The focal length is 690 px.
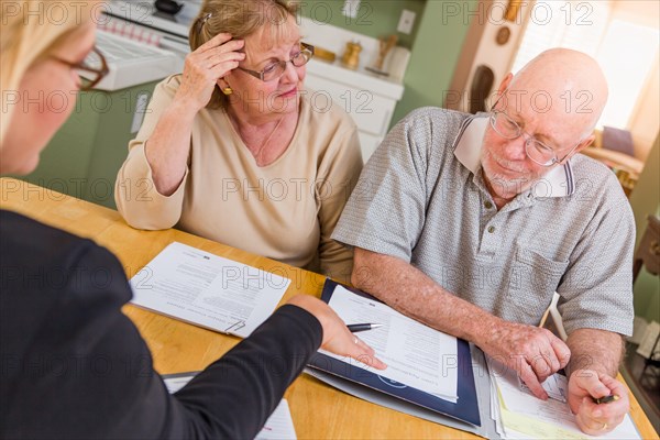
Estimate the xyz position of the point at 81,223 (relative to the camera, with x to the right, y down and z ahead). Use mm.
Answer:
(-507, 8, 1403)

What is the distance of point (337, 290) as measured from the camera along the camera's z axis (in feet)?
4.51

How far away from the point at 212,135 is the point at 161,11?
9.30 ft

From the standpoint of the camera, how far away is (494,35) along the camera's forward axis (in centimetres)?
648

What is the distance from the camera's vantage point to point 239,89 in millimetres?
1583

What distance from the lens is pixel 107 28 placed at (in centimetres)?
377

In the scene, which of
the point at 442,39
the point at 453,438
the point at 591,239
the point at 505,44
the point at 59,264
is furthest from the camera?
the point at 505,44

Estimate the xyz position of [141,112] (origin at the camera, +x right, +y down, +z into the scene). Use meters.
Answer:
(-0.72, -0.41, 2.62)

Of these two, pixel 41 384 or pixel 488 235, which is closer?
pixel 41 384

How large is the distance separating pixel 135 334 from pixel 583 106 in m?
1.11

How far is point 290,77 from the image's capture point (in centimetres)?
157

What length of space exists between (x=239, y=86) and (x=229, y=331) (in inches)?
25.9

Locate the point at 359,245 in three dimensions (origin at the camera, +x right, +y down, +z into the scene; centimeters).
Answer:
(6, 6, 146)

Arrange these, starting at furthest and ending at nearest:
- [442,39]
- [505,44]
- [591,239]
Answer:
1. [505,44]
2. [442,39]
3. [591,239]

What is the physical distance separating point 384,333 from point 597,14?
246 inches

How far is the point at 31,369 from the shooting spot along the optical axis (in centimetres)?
56

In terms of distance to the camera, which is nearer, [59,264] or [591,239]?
[59,264]

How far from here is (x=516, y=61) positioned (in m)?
6.51

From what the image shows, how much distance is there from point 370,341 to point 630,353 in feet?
8.45

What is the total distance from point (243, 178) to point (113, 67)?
36.6 inches

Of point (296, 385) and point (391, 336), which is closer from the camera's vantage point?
point (296, 385)

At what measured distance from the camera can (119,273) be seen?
0.60 metres

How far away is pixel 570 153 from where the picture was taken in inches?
57.8
